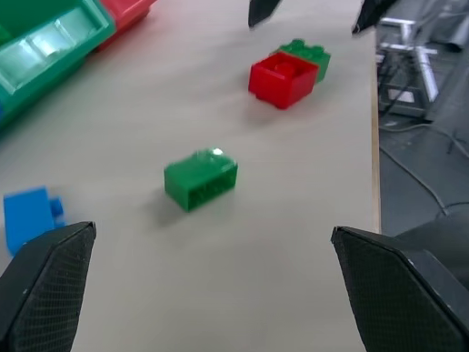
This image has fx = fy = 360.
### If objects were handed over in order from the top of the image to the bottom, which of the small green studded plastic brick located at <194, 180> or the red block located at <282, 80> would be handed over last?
the small green studded plastic brick

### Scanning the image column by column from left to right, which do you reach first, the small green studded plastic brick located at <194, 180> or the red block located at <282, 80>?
the small green studded plastic brick

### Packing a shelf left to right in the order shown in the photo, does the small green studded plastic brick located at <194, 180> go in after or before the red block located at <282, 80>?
before

